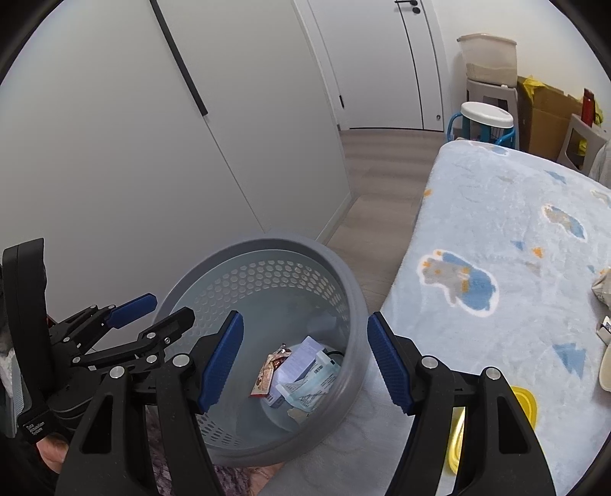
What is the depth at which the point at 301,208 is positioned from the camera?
2.514 ft

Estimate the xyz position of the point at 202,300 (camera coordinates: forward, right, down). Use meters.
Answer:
(0.313, -0.151, 0.065)

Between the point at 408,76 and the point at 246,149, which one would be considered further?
the point at 408,76

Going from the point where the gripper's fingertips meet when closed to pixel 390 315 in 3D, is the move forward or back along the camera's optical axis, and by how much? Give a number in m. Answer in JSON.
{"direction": "forward", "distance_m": 0.062}

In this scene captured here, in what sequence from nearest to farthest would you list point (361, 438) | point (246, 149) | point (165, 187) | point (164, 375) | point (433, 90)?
point (164, 375) → point (361, 438) → point (165, 187) → point (246, 149) → point (433, 90)

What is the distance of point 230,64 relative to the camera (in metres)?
0.40

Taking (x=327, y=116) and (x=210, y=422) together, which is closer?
(x=210, y=422)

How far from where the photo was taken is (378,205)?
0.99 m

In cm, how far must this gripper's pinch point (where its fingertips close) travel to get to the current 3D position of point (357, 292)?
8.0

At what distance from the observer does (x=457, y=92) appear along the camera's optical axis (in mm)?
1011

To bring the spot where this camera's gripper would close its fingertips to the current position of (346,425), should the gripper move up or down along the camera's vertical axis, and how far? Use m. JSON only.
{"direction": "down", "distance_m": 0.091}

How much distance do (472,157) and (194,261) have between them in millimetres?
603

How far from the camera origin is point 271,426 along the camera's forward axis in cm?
34.1

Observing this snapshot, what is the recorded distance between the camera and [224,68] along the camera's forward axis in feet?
1.28

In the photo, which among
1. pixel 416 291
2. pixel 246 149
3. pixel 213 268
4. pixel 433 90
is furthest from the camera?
pixel 433 90

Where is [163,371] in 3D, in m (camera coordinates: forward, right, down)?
(0.064, -0.050, 0.041)

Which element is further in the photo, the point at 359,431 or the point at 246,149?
the point at 246,149

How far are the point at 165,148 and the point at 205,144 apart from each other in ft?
0.32

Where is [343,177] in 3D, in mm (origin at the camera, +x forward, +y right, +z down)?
(957, 160, -332)

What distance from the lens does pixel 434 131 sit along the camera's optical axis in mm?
1364

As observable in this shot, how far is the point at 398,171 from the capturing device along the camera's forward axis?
113.4 centimetres

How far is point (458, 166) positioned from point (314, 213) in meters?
0.57

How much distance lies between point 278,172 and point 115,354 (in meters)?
0.62

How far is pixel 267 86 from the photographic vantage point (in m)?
0.51

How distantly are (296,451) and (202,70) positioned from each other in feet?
2.06

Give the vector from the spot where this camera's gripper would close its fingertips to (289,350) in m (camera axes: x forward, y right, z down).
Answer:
(0.298, -0.033, 0.146)

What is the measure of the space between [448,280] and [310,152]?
665 millimetres
